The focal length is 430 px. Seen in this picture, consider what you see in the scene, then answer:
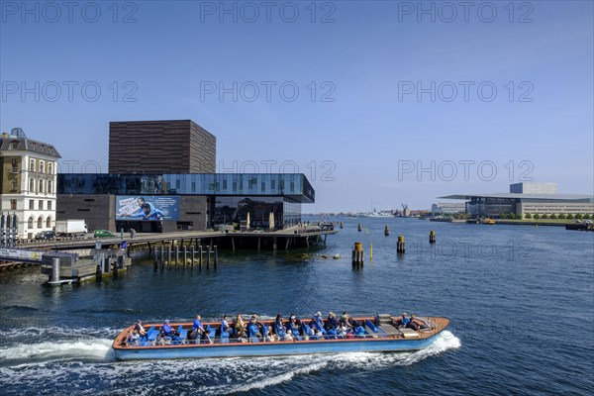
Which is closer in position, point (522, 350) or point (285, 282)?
point (522, 350)

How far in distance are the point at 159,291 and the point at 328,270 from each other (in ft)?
81.5

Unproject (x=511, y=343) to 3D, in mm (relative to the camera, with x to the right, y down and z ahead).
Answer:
(14782, 10003, 29406)

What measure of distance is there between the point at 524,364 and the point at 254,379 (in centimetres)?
1621

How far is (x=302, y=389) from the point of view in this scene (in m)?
22.0

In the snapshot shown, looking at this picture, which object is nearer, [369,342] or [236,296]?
[369,342]

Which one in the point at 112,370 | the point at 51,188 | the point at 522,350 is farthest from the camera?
the point at 51,188

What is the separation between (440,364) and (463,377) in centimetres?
198

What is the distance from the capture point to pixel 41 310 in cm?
3431

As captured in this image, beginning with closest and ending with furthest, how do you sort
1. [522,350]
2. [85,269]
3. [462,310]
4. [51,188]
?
[522,350]
[462,310]
[85,269]
[51,188]

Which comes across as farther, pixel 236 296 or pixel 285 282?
pixel 285 282

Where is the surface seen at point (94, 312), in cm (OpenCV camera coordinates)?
(-1625, 918, 3422)

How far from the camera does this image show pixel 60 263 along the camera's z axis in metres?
45.1

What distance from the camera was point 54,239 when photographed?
6316 centimetres

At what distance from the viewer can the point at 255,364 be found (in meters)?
25.0

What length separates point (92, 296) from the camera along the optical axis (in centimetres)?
3978

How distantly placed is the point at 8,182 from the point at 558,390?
7382 centimetres

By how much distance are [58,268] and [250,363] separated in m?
29.8

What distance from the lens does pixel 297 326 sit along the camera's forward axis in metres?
28.3

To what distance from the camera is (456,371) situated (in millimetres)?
24656

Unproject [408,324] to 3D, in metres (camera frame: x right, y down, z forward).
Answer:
(7.59, 8.60, 29.06)

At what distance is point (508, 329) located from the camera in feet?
107

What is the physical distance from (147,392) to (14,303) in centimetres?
2244
